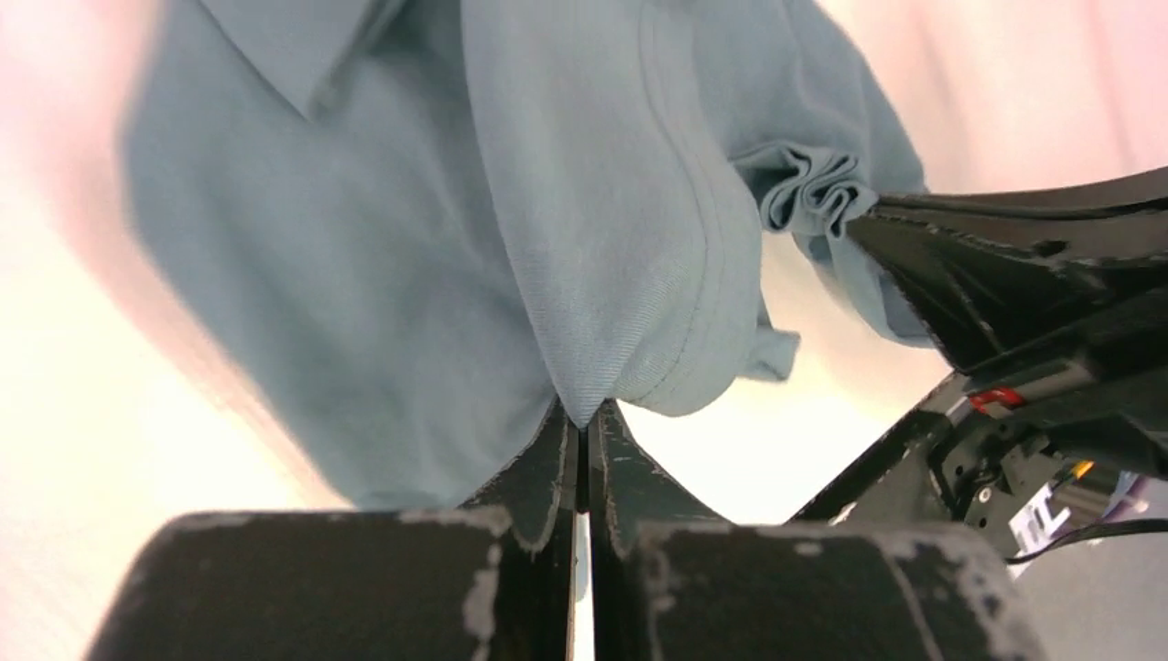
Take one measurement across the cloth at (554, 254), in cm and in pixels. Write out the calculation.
Real span ≈ 26.5 cm
Opposite edges: (152, 254), (861, 254)
Span in pixels = 861 − 152 = 709 px
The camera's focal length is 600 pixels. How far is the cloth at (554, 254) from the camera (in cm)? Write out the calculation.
Depth = focal length × real span ÷ span in pixels = 600 × 26.5 ÷ 709 = 22.4 cm
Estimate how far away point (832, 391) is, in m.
0.31
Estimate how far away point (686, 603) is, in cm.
3.1
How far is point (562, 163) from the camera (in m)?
0.16
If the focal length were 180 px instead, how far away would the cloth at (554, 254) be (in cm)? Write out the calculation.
Depth = focal length × real span ÷ span in pixels = 180 × 26.5 ÷ 709 = 6.7 cm
